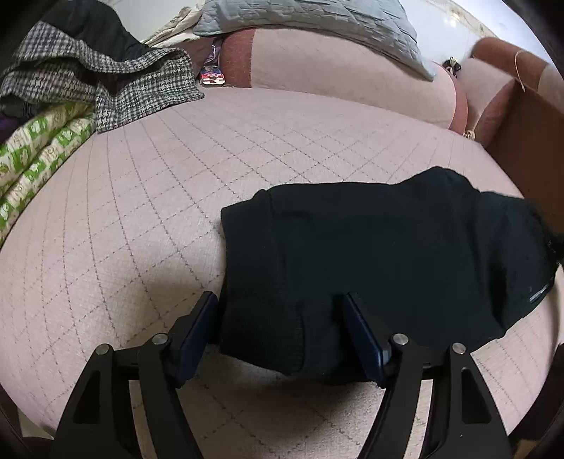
distance from camera to the spot at pixel (362, 210) (cm)? -> 16 centimetres
Of the spot at pixel (374, 119) and the spot at pixel (301, 263), which one is farther from the camera? -> the spot at pixel (374, 119)
Note to self: check how much farther the spot at pixel (284, 157) is from the camera than the spot at pixel (351, 408). Report lengths in cm. -> 14 centimetres
Quick sanity check: the spot at pixel (439, 173) more than 10 centimetres out from the camera? True or false? -> true
From where this photo was taken, how far away is the spot at pixel (434, 114) (cm)? -> 46 centimetres
If you measured straight from the spot at pixel (439, 173) to the spot at pixel (301, 263) with a ruler, what would you get (cm)? -> 23 centimetres
